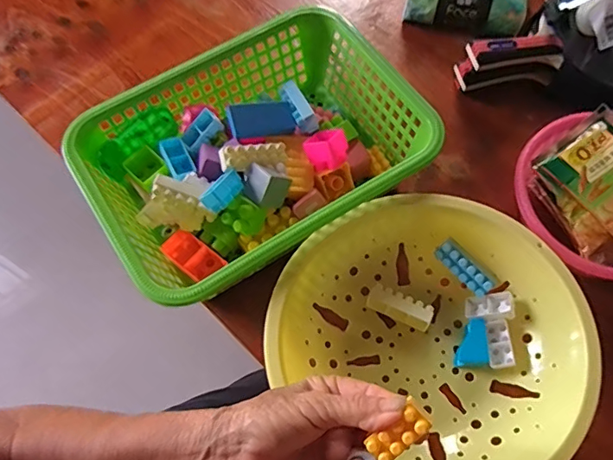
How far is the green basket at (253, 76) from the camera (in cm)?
46.8
